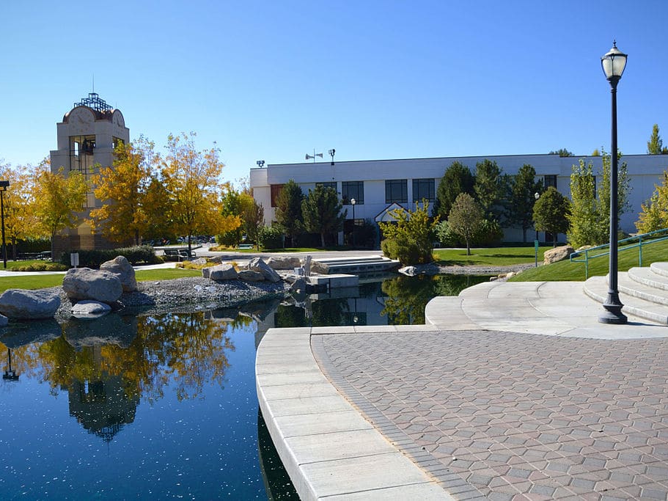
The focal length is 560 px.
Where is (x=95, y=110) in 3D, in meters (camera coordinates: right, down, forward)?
(-17.31, -10.18, 40.32)

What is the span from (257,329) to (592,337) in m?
8.15

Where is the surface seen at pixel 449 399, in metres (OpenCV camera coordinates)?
(1.27, 1.64, 6.17)

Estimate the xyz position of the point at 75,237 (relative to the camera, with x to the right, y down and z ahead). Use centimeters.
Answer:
(-1613, -82, 3456)

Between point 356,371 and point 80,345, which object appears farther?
point 80,345

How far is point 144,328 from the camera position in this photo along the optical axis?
1467cm

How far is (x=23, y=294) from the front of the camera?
1588cm

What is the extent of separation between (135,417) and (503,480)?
5.22 metres

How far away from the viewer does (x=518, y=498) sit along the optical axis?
3949 mm

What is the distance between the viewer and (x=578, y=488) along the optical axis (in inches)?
160

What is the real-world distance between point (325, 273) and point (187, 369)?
63.8 ft

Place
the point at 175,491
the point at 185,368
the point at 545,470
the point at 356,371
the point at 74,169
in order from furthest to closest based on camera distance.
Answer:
the point at 74,169 > the point at 185,368 > the point at 356,371 > the point at 175,491 > the point at 545,470

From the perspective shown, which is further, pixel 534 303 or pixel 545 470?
pixel 534 303

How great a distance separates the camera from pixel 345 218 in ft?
175

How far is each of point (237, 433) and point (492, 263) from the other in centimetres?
2875

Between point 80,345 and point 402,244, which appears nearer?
point 80,345

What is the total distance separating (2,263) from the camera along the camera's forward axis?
32813 millimetres

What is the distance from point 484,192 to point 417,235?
19.3m

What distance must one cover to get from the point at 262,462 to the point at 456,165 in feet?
157

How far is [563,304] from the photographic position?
13.3 m

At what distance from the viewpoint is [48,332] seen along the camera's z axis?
46.8 ft

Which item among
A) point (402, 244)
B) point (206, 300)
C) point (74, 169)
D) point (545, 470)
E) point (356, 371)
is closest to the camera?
point (545, 470)

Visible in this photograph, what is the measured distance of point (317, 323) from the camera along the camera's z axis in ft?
49.3
